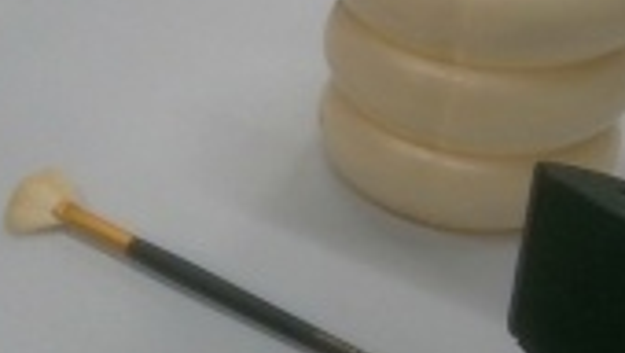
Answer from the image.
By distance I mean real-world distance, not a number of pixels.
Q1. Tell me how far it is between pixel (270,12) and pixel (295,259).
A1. About 17.9 centimeters, straight-line.

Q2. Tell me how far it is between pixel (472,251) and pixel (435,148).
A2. About 3.9 centimeters, straight-line.

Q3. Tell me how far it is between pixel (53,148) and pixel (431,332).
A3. About 16.3 centimeters, straight-line.

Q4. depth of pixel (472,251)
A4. About 28.9 centimeters.

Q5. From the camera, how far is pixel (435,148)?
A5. Maybe 27.5 centimeters.

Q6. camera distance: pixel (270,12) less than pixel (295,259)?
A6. no

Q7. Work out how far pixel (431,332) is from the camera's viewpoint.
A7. Close to 25.9 centimeters.

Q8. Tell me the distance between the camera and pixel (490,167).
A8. I'd estimate 27.2 centimeters.

